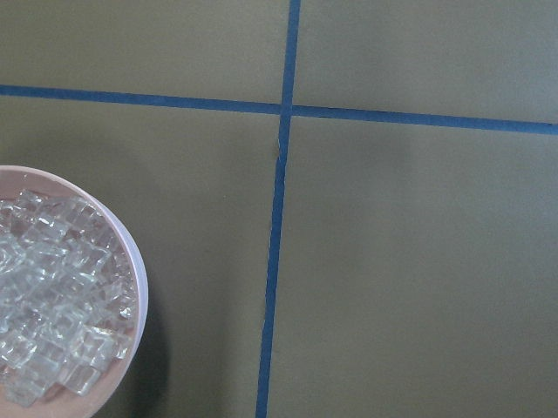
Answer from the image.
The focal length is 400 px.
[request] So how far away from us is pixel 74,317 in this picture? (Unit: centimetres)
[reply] 32.5 cm
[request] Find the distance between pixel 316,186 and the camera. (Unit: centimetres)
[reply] 38.1 cm
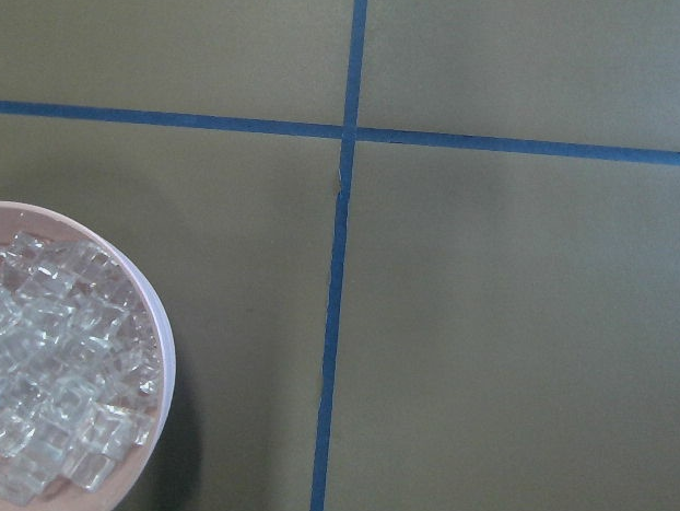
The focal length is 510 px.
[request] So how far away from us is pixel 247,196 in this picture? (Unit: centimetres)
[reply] 38.4 cm
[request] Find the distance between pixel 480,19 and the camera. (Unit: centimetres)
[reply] 38.5 cm
